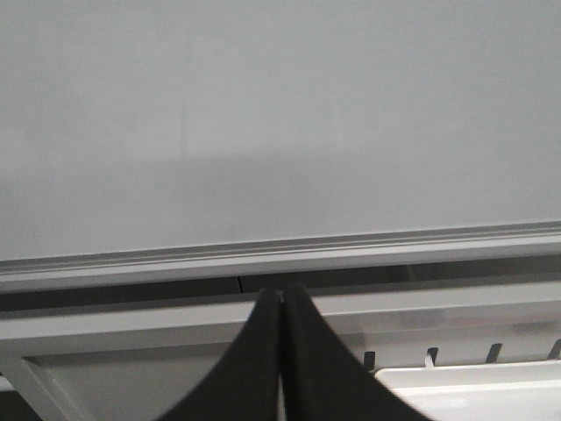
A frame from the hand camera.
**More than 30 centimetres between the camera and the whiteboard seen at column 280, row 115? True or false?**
False.

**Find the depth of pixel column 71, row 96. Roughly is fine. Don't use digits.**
Eighteen centimetres.

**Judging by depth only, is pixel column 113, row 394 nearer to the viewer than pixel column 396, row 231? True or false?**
False.

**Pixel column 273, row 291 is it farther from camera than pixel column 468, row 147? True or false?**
False.

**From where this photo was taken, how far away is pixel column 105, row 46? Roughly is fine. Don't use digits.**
Seventeen centimetres.

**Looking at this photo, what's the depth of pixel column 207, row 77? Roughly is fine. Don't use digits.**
Eighteen centimetres.

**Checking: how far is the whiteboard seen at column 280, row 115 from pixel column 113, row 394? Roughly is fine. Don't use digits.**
Twenty-six centimetres.

